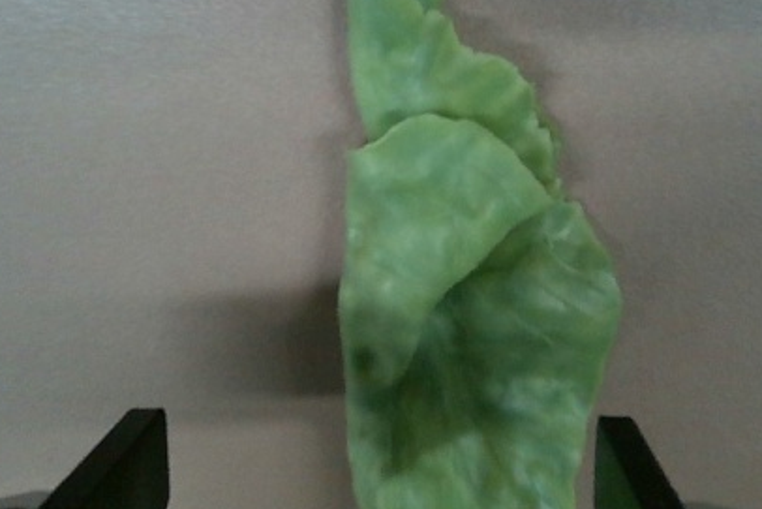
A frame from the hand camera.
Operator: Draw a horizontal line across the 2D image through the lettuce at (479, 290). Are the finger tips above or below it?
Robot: Below.
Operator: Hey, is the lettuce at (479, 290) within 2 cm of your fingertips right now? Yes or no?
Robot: No.
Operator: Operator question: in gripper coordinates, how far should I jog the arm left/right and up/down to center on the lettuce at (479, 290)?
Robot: Right 2.2 cm / up 3.5 cm.
